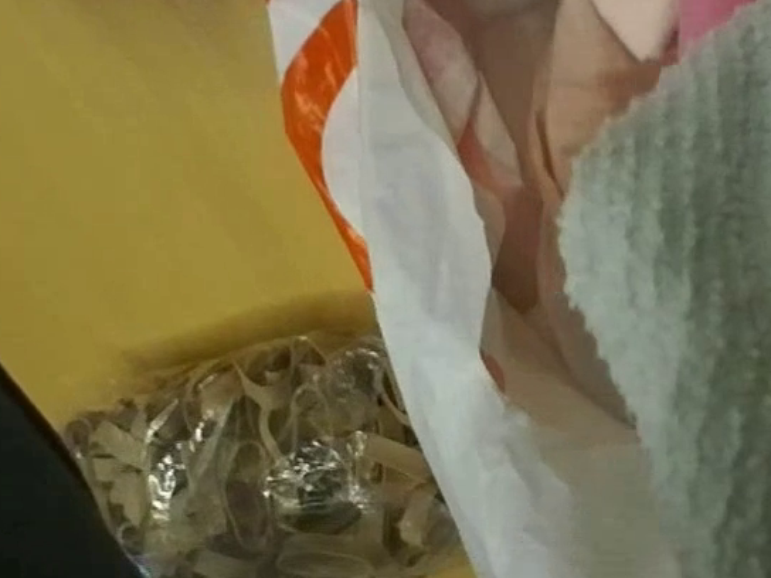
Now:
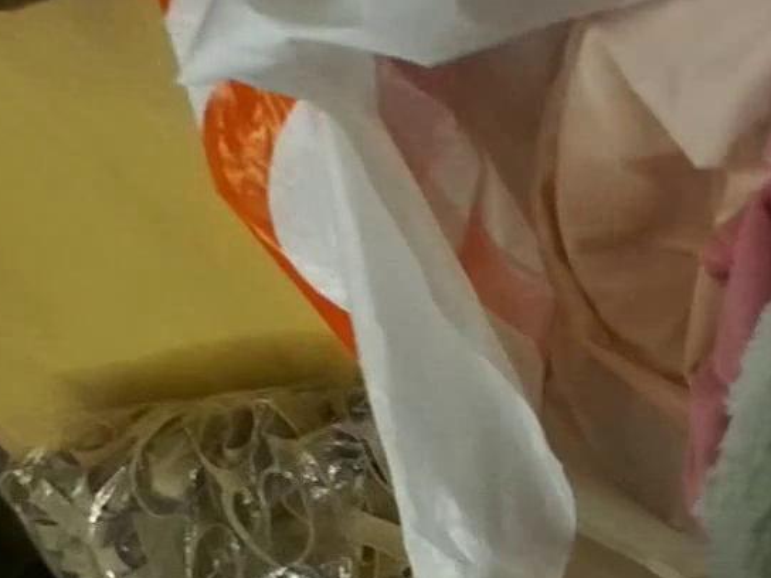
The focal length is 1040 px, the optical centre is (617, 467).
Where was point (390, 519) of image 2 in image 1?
[397, 434]
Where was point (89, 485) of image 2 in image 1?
[146, 416]
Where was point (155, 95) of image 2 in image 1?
[241, 85]
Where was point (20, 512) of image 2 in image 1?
[78, 454]
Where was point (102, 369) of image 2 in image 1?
[161, 341]
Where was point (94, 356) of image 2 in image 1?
[156, 328]
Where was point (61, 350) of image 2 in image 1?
[128, 326]
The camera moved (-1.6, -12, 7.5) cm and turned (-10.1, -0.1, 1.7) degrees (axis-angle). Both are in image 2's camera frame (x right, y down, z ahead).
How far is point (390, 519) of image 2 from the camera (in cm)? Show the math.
In image 1: (397, 434)
Lens distortion: small
Corrected for the turn = (397, 434) rotated by (10.1, 0.1, -1.7) degrees = (391, 254)
Disparity in y = 254 - 519 = -265 px
Pixels from centre = 254 - 467 = -213 px
Depth = (focal length × move down - pixels from centre × move ahead) / disparity = (1040 × (-12) - (-213) × 7.5) / (-265) = (-12480 - (-1597.5)) / (-265) = -10882.5 / (-265) = 41.1 cm
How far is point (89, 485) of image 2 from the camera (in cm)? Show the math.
In image 1: (146, 416)
Lens distortion: small
Corrected for the turn = (146, 416) rotated by (10.1, 0.1, -1.7) degrees = (133, 243)
Disparity in y = 243 - 485 = -242 px
Pixels from centre = 243 - 467 = -224 px
Depth = (focal length × move down - pixels from centre × move ahead) / disparity = (1040 × (-12) - (-224) × 7.5) / (-242) = (-12480 - (-1680)) / (-242) = -10800 / (-242) = 44.6 cm
